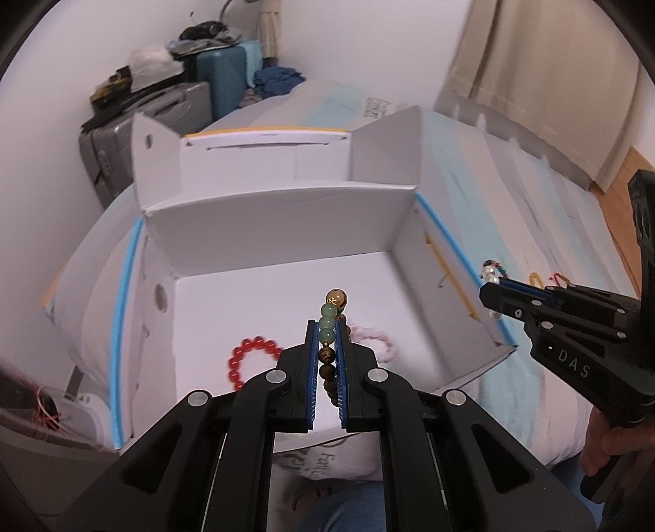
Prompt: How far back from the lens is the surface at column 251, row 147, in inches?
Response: 16.7 in

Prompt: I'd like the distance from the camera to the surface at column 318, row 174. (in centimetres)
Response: 48.3 cm

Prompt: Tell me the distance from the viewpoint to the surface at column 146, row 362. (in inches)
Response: 6.9 in

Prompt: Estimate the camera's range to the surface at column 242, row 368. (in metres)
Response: 0.251 m

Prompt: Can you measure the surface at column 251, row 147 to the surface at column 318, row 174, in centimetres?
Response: 14.5 cm

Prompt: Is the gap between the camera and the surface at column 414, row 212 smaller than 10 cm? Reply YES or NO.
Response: NO

